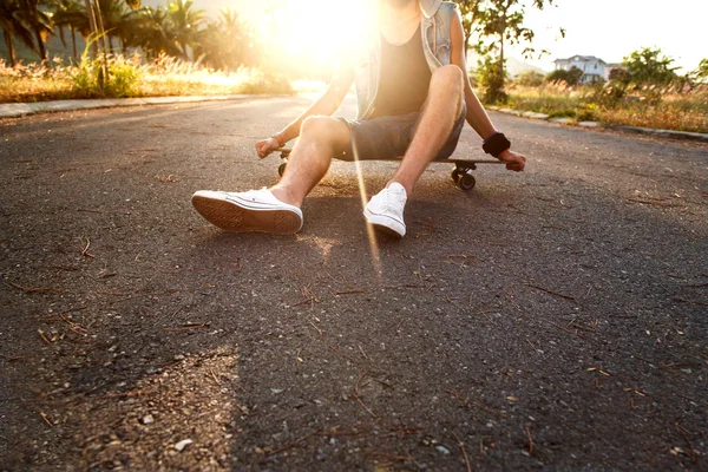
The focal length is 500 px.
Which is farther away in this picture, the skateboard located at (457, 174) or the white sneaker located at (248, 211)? The skateboard.
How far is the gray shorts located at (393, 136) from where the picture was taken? Approx. 1.733 m.
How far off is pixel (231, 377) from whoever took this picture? Approx. 0.897 m.
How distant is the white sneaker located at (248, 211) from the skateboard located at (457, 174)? Approx. 0.996 m.
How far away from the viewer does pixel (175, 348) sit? Approx. 0.957 m.
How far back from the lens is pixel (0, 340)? Approx. 0.960 m.
